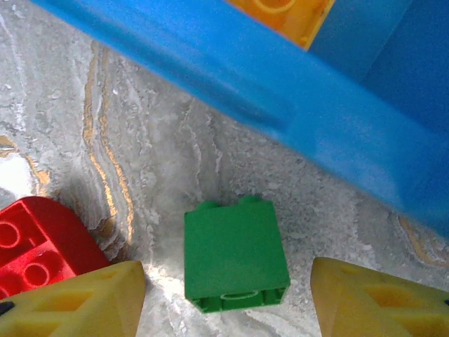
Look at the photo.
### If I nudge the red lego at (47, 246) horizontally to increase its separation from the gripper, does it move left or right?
Left

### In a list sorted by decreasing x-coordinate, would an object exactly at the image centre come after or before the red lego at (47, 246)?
Before

